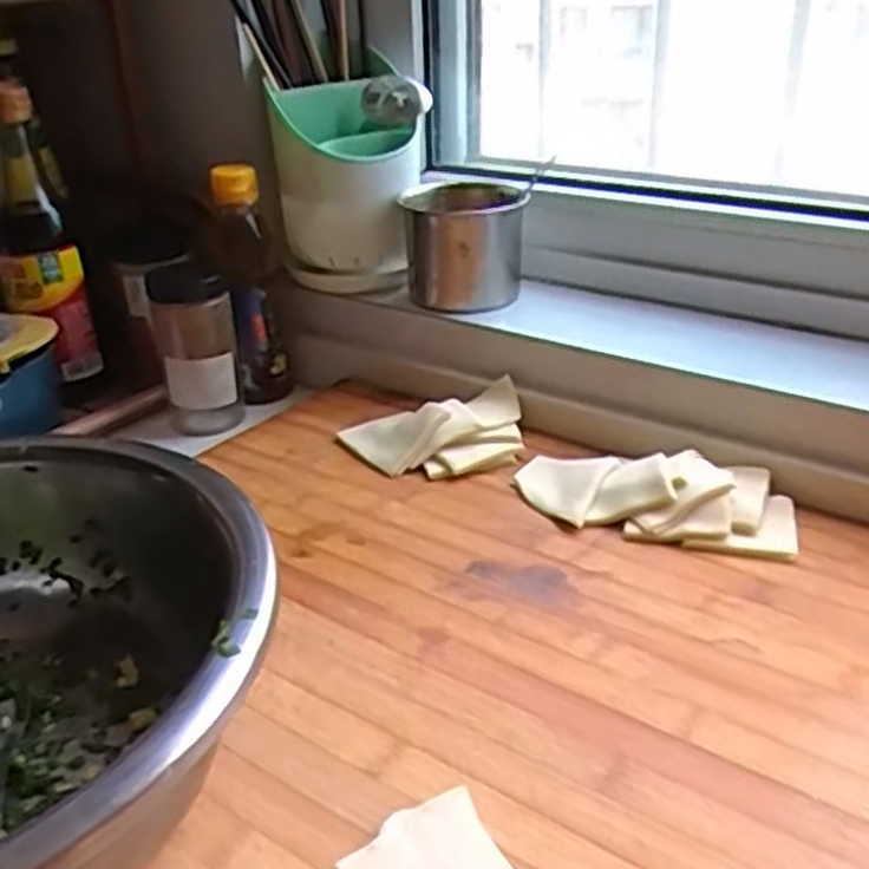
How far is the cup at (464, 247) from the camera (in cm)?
70.5
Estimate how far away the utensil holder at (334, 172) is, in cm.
71.5
